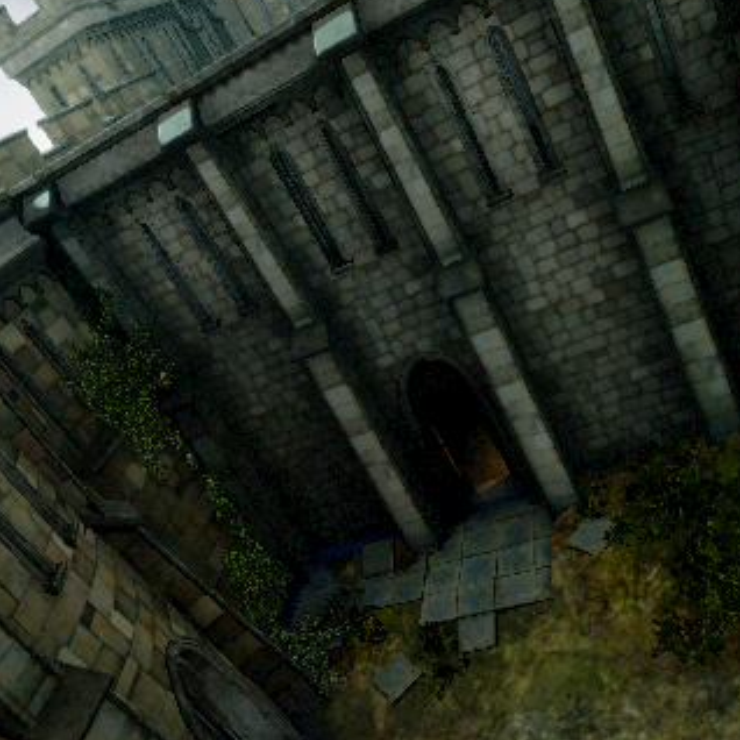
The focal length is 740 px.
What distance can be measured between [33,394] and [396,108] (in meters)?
8.18

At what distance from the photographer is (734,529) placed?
11.8m

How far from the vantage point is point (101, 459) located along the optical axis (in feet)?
46.7

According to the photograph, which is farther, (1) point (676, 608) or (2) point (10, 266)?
(2) point (10, 266)

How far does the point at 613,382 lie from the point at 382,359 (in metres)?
4.50

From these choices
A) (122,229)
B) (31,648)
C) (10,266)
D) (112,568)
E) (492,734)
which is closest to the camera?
(31,648)

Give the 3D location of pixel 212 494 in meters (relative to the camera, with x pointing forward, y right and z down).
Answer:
(16.49, -3.49, 2.75)

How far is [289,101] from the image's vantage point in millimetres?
12745

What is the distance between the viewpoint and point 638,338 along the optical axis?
13.8 metres

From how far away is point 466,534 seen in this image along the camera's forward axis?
16025 millimetres

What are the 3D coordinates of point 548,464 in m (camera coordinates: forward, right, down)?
(14.50, 3.46, 1.83)

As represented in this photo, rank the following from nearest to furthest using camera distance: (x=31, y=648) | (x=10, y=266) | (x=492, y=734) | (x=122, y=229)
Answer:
1. (x=31, y=648)
2. (x=492, y=734)
3. (x=10, y=266)
4. (x=122, y=229)

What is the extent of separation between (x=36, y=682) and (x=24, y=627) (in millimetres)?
762

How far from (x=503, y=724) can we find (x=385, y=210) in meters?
8.98

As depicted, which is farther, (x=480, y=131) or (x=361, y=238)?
(x=361, y=238)

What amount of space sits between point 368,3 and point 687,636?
10.9 meters

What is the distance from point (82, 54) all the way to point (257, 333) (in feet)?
60.3

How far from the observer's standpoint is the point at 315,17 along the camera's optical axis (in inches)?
463

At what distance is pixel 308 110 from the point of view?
12847mm

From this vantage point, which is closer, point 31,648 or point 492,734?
point 31,648

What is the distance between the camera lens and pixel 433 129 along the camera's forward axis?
41.5 ft

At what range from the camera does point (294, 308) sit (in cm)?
1441

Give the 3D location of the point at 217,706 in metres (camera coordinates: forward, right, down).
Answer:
(12.34, -2.54, 5.58)
